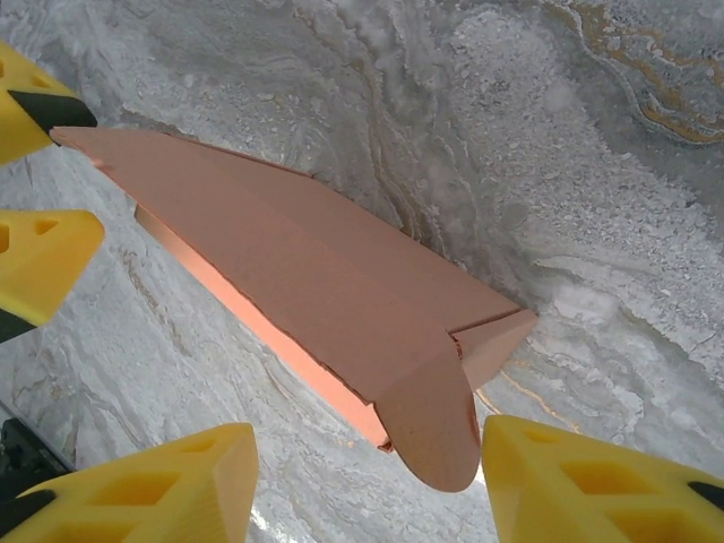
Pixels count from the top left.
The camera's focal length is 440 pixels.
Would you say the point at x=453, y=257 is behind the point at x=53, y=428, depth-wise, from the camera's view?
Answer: nope
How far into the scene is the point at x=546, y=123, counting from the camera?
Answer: 0.200 m
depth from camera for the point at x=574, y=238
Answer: 0.194 m
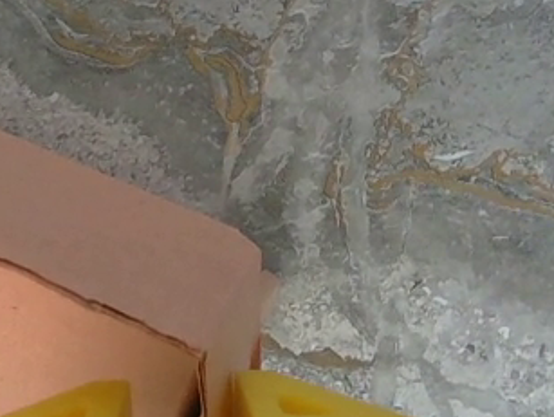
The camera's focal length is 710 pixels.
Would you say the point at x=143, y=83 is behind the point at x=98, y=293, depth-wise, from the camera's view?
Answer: yep
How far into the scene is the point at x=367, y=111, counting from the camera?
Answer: 0.213 m
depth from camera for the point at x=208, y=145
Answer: 0.215 m
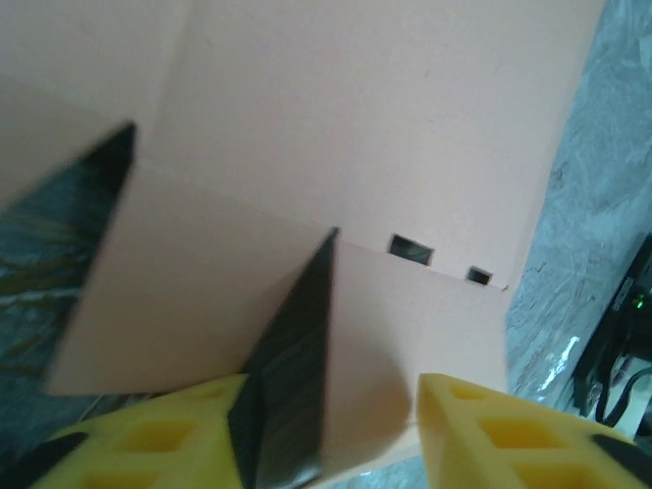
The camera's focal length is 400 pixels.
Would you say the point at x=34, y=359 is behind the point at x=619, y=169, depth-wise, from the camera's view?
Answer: nope
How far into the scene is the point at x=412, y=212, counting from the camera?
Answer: 0.120 m
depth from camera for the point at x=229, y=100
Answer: 0.076 m
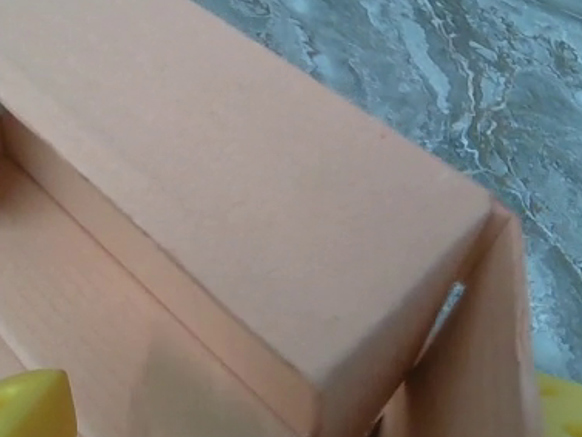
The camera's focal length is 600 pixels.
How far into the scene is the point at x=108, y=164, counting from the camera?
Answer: 0.079 m
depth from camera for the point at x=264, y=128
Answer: 0.087 m
